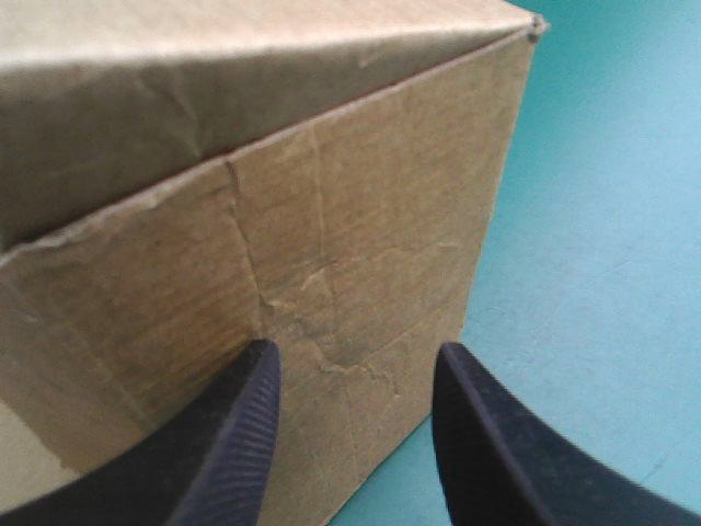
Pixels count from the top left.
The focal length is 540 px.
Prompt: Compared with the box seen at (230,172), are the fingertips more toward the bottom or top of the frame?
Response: Bottom

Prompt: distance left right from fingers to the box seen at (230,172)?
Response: Left 2.1cm

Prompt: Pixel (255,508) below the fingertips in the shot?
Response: Yes

